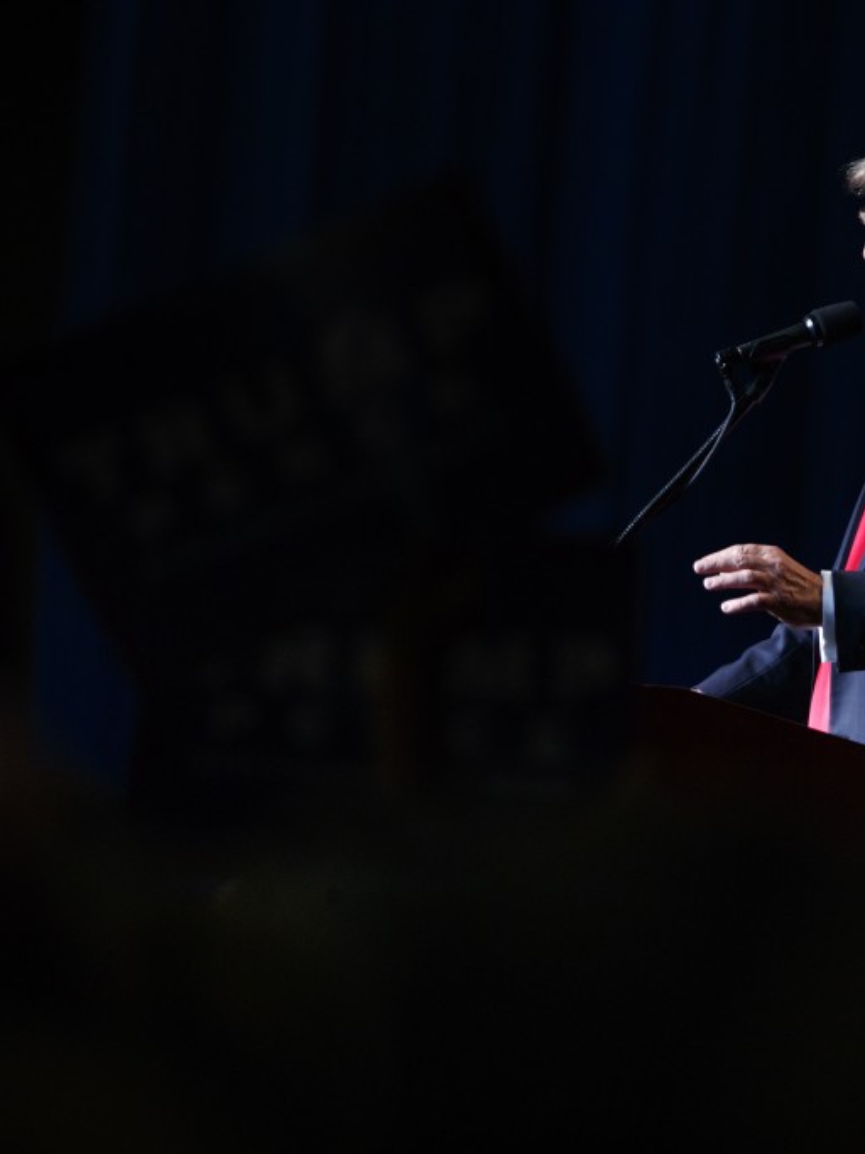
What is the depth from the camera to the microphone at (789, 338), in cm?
1157.9
